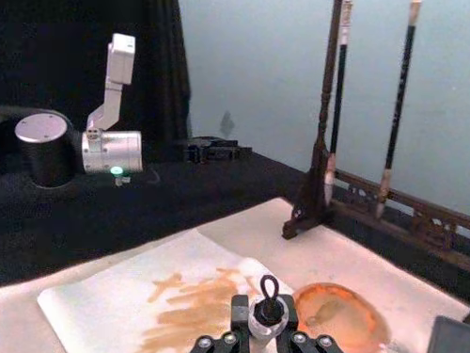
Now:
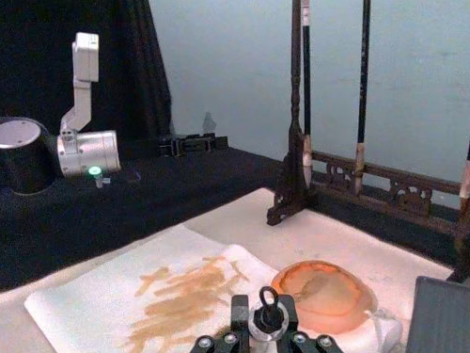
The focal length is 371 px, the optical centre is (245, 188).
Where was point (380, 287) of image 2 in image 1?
[395, 318]
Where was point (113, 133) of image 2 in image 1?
[138, 134]
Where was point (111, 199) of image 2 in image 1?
[127, 196]
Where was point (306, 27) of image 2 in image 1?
[344, 46]
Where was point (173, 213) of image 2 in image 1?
[188, 216]
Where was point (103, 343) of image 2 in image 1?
[115, 349]
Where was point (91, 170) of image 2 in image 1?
[113, 170]
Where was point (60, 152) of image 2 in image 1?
[84, 150]
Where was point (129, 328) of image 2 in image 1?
[140, 336]
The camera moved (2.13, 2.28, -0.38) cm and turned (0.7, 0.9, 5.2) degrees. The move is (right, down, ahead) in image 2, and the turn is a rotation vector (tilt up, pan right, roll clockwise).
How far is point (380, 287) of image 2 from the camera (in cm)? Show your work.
Match in image 1: (395, 318)
Lens distortion: small
With the camera's turn undone = (395, 318) rotated by (-0.7, -0.9, -5.2) degrees = (400, 308)
Disparity in y = 308 - 287 = 21 px
Pixels from centre = 308 - 188 = 120 px
Depth = (focal length × move down - pixels from centre × move ahead) / disparity = (371 × 2.28 - 120 × (-0.38)) / 21 = (845.88 - (-45.6)) / 21 = 891.48 / 21 = 42.5 cm
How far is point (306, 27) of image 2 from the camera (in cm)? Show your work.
Match in image 1: (344, 46)
Lens distortion: small
With the camera's turn undone = (344, 46) rotated by (-0.7, -0.9, -5.2) degrees = (324, 44)
Disparity in x = 324 - 306 = 18 px
Pixels from centre = 324 - 245 = 79 px
Depth = (focal length × move right - pixels from centre × move ahead) / disparity = (371 × 2.13 - 79 × (-0.38)) / 18 = (790.23 - (-30.02)) / 18 = 820.25 / 18 = 45.6 cm
